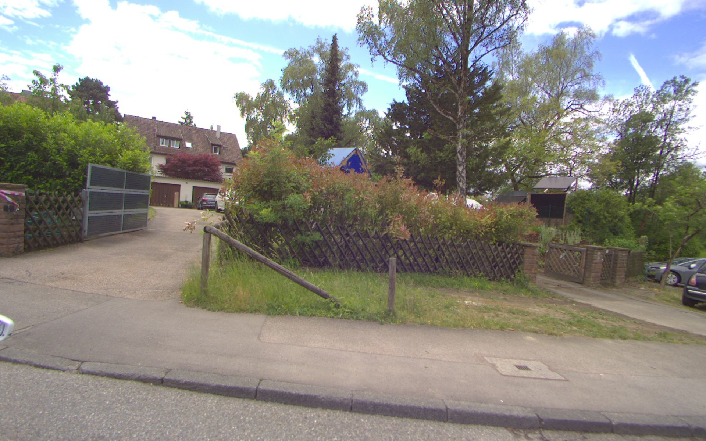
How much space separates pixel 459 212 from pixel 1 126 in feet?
37.7

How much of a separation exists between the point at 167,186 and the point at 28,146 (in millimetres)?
26368

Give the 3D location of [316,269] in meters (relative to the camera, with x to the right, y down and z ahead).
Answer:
(-0.80, 0.79, 7.53)

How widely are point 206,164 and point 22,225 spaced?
38833mm

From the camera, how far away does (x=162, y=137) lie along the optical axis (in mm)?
46440

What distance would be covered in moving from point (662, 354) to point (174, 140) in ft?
171

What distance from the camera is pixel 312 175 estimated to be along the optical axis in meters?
7.68

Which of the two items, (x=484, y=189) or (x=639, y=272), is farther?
(x=484, y=189)

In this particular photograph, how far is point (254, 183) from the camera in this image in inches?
276

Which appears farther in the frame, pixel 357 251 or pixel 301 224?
pixel 357 251

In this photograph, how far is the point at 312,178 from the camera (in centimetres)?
777

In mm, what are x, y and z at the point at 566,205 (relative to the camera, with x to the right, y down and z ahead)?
(10176, -1134, 17461)

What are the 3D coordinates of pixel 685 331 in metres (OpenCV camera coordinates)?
(6.37, 1.86, 6.97)

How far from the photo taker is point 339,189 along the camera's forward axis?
308 inches

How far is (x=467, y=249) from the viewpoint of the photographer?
30.6ft

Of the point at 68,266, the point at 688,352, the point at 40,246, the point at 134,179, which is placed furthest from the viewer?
the point at 134,179

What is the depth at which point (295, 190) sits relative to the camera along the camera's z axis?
7.18 meters

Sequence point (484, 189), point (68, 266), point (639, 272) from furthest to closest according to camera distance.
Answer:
1. point (484, 189)
2. point (639, 272)
3. point (68, 266)

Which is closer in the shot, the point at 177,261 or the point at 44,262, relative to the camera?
the point at 44,262

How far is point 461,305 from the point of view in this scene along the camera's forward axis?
6.53 metres

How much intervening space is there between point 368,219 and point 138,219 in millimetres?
7480

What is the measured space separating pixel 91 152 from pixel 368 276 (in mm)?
8240

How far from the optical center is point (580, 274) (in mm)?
11391
